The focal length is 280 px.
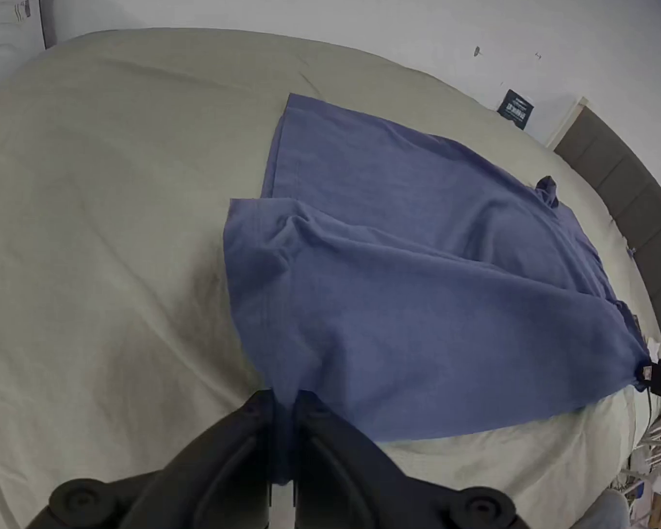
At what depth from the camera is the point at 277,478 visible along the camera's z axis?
82mm

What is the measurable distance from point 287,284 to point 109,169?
180mm

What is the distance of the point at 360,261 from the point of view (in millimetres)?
182

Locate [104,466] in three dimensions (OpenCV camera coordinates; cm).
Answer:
(-10.6, 9.9, 7.7)

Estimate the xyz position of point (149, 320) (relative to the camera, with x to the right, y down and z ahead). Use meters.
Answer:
(-0.097, 0.030, 0.125)

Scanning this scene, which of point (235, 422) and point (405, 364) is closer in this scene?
point (235, 422)

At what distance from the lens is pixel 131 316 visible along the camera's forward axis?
122 millimetres

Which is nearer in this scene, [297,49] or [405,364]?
[405,364]

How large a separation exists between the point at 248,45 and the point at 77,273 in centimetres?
58.7

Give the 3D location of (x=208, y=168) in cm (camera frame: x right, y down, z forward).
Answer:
(-9.4, -7.9, 19.7)

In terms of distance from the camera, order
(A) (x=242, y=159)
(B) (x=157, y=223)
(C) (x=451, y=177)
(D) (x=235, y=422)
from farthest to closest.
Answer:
(C) (x=451, y=177)
(A) (x=242, y=159)
(B) (x=157, y=223)
(D) (x=235, y=422)

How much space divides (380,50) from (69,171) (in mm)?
993

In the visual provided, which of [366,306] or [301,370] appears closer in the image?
[301,370]

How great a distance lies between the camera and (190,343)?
12.7cm

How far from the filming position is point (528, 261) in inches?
10.20

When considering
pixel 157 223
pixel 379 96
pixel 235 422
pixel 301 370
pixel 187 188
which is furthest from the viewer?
pixel 379 96

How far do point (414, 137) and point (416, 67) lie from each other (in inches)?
30.45

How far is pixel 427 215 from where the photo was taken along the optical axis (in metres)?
0.243

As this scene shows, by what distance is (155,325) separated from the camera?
125mm

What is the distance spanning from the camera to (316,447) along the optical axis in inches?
2.77

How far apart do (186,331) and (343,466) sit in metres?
0.107

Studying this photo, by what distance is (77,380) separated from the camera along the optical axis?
93 mm

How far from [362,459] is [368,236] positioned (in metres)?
0.154
